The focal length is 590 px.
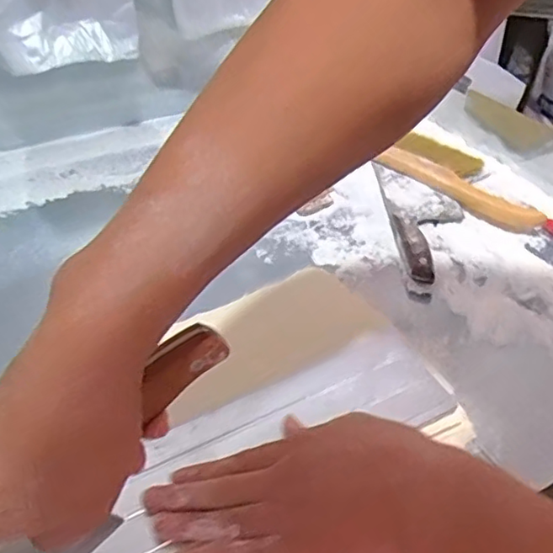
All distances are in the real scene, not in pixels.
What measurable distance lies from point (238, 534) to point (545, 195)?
60.9 centimetres

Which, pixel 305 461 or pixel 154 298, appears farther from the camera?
pixel 305 461

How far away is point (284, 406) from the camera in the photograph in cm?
49.2

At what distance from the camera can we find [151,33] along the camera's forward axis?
3.425 feet

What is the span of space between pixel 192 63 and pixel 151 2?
15.9cm

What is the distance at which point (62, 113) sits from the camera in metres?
1.01

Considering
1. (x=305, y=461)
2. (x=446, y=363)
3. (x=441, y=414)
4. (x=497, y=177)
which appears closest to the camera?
(x=305, y=461)

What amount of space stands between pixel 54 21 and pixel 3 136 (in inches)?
8.91

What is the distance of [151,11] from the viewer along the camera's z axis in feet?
3.29

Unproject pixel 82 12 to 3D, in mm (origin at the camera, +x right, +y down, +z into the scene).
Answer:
(-279, -381, 826)

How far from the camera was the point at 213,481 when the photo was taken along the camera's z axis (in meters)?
0.42

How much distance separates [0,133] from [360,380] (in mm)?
758

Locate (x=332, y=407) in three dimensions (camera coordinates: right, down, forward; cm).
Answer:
(4.5, 10.7, 49.4)

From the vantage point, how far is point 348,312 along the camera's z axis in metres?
0.63

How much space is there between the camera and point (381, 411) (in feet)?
1.61

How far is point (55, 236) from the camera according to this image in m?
0.75

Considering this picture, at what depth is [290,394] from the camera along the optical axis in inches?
19.66

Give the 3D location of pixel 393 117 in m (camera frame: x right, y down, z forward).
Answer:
(0.056, -0.076, 0.276)

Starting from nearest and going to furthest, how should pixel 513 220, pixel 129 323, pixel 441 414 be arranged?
pixel 129 323, pixel 441 414, pixel 513 220

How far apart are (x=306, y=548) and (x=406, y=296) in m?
0.34

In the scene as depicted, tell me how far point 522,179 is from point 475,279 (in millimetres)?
242

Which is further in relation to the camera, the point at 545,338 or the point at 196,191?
the point at 545,338

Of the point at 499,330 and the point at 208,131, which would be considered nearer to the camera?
the point at 208,131
